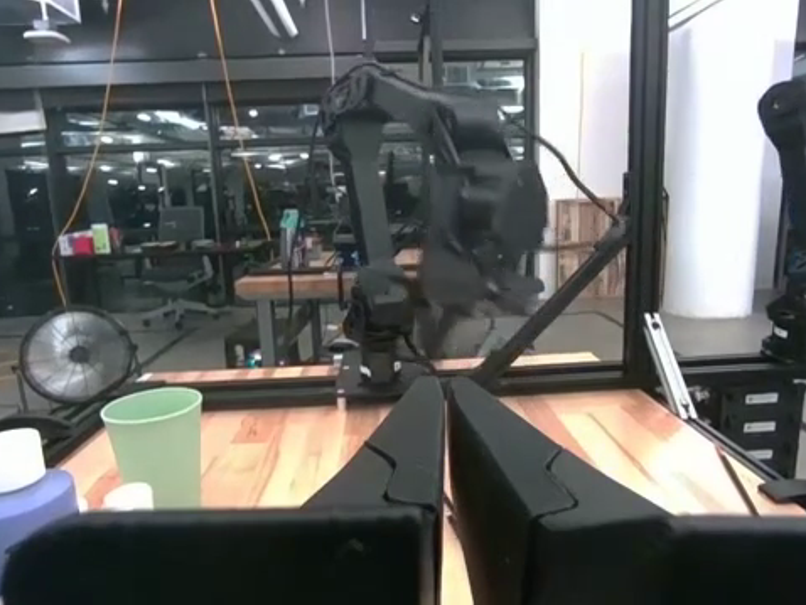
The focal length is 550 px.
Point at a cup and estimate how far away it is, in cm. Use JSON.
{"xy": [154, 418], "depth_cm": 45.2}
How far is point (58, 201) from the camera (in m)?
4.114
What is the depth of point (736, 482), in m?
0.511
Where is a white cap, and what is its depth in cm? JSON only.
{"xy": [7, 452], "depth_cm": 26.4}
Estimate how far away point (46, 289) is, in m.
4.207
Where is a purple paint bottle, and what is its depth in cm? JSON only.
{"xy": [22, 497], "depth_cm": 26.0}
